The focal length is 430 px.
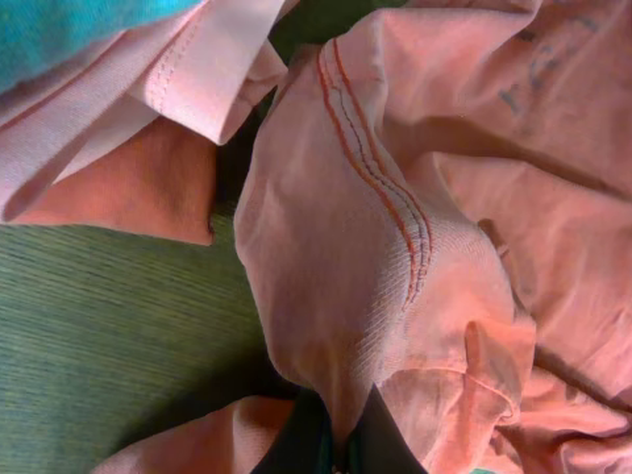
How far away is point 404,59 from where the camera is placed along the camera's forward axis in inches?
6.87

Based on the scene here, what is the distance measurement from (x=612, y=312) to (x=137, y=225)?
11.30 inches

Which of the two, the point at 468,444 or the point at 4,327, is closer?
the point at 4,327

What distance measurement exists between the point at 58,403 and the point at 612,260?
11.99 inches

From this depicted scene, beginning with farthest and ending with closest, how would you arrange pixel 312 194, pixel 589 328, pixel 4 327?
1. pixel 589 328
2. pixel 4 327
3. pixel 312 194

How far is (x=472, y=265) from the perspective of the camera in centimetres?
18.4

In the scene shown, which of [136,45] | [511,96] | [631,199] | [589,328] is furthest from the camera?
[589,328]

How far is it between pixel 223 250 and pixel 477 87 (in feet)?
0.460

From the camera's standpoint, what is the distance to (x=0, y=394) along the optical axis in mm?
168

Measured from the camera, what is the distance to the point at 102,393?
180 millimetres

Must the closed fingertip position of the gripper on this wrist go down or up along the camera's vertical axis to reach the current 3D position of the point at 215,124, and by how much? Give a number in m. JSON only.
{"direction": "up", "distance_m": 0.061}

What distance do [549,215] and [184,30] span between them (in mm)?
211

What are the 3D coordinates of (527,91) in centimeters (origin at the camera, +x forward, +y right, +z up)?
(20.6, 10.5, 7.3)

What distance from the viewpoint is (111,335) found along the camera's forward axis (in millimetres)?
176

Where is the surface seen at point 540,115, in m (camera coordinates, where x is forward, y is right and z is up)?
(0.211, 0.115, 0.062)

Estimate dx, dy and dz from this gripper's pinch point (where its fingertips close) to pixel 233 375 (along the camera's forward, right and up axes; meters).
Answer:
(0.102, -0.042, -0.029)

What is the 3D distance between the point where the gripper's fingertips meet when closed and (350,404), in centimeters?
2.2

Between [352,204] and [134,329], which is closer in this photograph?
[352,204]

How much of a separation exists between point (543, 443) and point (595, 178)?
0.174 metres

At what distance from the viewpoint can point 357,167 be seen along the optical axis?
4.70 inches

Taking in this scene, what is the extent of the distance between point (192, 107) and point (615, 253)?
0.268 m

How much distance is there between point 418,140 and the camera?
199 millimetres

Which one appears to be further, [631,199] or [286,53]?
[631,199]

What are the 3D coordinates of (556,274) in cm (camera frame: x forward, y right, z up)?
(24.5, 14.3, -2.2)

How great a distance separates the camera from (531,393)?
0.827ft

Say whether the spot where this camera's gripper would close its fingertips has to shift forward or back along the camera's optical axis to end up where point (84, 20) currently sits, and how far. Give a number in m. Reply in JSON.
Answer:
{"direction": "back", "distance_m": 0.018}

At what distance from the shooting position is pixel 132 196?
0.457 ft
